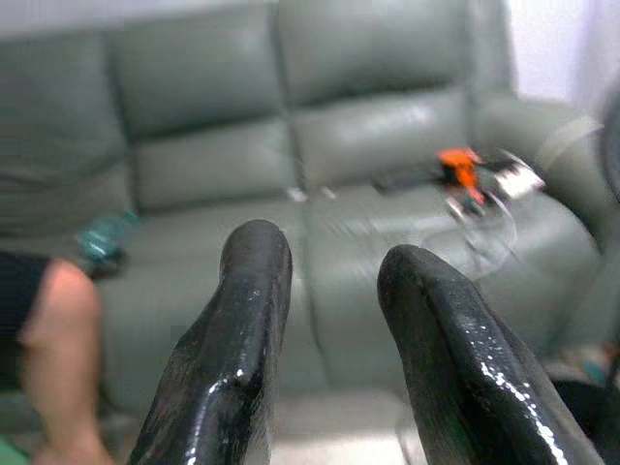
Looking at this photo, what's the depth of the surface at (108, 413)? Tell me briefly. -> 0.919 m.
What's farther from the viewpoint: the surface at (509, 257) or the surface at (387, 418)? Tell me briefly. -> the surface at (387, 418)
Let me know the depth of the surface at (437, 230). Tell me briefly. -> 0.827 m or so.
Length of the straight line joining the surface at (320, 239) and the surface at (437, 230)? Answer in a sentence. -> It's about 0.250 m.
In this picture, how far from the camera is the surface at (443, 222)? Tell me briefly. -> Approximately 0.881 m.
